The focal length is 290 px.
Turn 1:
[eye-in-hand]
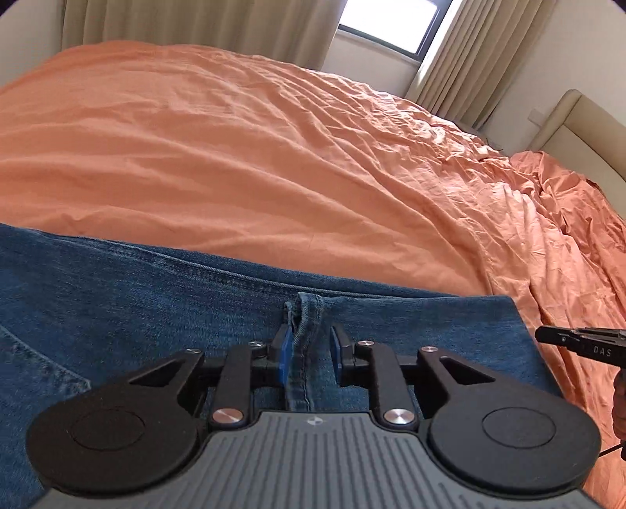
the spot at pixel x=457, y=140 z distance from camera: 72.6 centimeters
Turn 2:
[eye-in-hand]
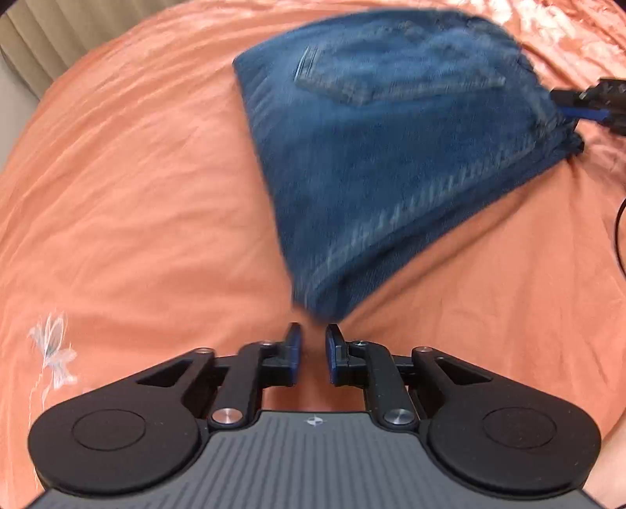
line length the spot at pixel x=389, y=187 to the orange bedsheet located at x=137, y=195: 19.6 centimeters
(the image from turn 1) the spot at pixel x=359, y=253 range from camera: 25.5 centimeters
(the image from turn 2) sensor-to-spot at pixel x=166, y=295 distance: 16.2 centimeters
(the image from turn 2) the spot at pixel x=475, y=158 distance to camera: 15.3 centimeters
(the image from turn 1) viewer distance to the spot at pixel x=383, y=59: 132.6 centimeters
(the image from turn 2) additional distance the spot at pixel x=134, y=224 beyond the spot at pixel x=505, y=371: 6.7 centimeters
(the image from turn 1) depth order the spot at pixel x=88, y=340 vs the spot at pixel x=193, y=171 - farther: the spot at pixel x=193, y=171
